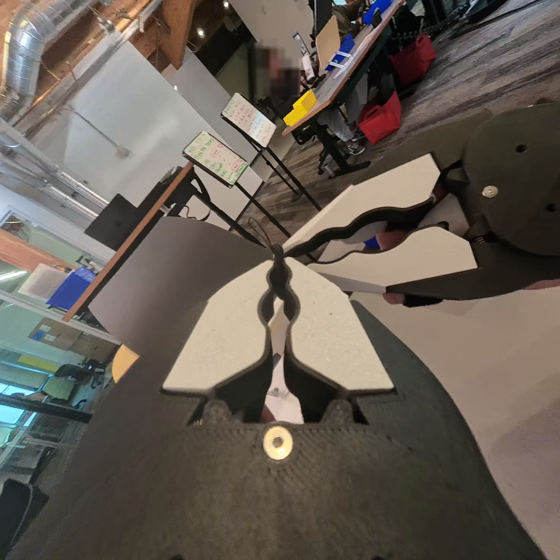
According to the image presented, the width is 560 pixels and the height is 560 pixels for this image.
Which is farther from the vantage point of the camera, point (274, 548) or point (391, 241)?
point (391, 241)

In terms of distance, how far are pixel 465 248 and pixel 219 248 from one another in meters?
0.43

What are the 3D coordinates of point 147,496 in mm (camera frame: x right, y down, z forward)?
(-24, 39, 42)

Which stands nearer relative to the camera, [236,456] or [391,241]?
[236,456]

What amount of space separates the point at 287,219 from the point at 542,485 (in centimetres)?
296.4

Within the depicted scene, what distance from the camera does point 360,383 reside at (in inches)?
2.54

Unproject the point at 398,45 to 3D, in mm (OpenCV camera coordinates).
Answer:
(1231, -2446, 2446)

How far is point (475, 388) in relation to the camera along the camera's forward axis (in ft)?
1.00

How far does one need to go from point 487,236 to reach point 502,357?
11.52 inches

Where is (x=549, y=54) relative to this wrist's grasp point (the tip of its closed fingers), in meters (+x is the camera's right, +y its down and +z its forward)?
(1.715, -1.423, 1.350)

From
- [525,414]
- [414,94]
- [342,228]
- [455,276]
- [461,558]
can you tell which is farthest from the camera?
[414,94]

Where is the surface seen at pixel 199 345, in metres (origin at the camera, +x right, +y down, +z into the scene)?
(-0.026, 0.021, 0.075)

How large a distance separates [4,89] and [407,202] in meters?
3.89

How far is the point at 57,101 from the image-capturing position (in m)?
3.06

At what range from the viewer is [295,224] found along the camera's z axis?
9.064ft

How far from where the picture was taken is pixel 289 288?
0.330ft

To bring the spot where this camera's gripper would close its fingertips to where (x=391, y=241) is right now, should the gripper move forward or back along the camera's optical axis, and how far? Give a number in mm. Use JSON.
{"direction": "forward", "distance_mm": 23}

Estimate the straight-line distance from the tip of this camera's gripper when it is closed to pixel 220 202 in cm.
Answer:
473.1

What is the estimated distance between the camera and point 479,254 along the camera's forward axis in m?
0.11

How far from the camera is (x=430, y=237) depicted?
0.387 feet

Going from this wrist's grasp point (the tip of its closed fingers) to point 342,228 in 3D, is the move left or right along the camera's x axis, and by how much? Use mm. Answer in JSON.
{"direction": "right", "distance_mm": 35}

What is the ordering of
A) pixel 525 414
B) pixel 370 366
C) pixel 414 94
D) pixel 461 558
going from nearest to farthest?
1. pixel 461 558
2. pixel 370 366
3. pixel 525 414
4. pixel 414 94

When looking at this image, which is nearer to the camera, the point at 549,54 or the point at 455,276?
the point at 455,276

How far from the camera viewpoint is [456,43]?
2.45 metres

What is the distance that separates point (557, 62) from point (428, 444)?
2.52m

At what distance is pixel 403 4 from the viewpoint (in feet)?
7.23

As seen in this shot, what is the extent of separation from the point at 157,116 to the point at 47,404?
14.064ft
